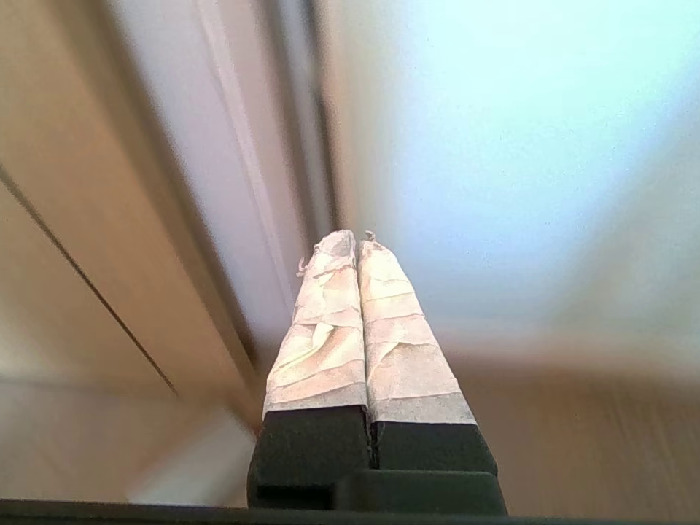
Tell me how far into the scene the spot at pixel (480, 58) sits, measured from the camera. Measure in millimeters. About 502 millimetres
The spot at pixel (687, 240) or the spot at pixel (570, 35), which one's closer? The spot at pixel (570, 35)
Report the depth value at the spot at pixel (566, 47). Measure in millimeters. About 485 millimetres
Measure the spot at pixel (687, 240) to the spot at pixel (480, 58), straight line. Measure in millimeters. About 393 millimetres
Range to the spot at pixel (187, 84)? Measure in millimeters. About 499 millimetres
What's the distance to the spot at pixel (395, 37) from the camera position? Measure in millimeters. About 495 millimetres
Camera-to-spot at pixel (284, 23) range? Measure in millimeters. About 499 millimetres
